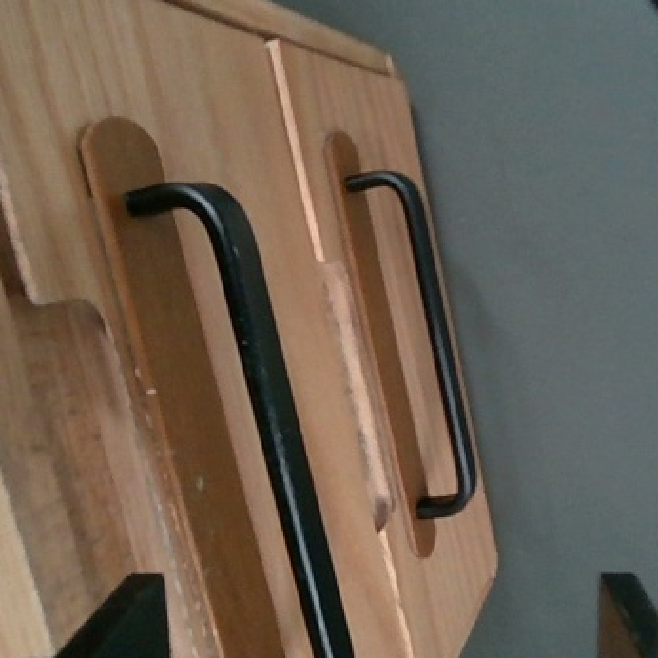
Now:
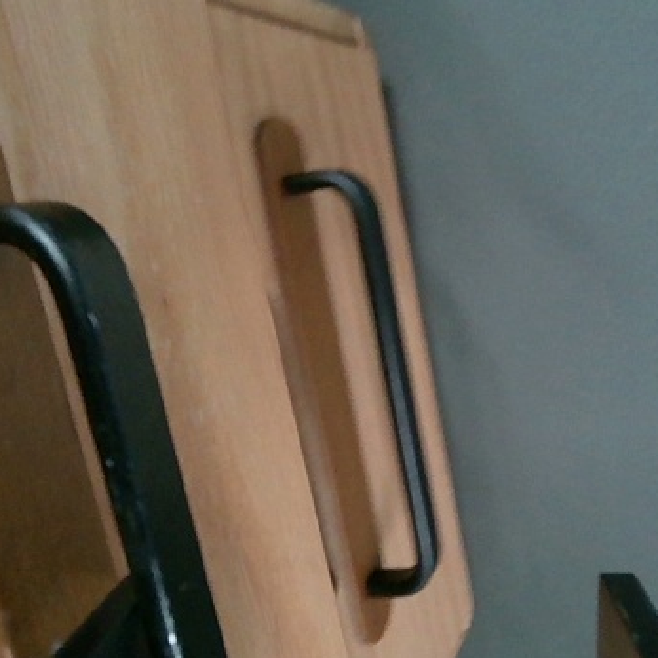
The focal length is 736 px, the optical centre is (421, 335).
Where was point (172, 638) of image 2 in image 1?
moved
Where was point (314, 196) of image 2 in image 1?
[367, 194]
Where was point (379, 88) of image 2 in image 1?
[408, 111]
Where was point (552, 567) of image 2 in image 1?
[566, 518]
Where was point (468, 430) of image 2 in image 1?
[490, 401]
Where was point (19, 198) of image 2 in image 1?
[194, 180]
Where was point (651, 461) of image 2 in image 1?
[647, 418]
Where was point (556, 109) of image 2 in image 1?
[556, 124]
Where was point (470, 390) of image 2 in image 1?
[491, 365]
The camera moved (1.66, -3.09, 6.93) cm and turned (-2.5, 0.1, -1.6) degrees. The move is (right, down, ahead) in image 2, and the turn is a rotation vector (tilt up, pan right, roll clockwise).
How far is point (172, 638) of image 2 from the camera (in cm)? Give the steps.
Same point in image 1: it moved, so can't triangulate
Depth ≈ 12.4 cm
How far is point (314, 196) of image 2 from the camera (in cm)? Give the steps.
Same point in image 1: (367, 194)
Lens distortion: small
Without the rotation = (367, 194) rotated by (2.5, -0.1, 1.6) degrees = (370, 159)
Disparity in x = 370 − 314 = 56 px
Pixels from centre = 370 − 421 = -51 px
Depth = (focal length × move right − pixels from centre × move ahead) / disparity = (736 × 1.66 − (-51) × 6.93) / 56 = (1221.76 − (-353.43)) / 56 = 1575.19 / 56 = 28.1 cm
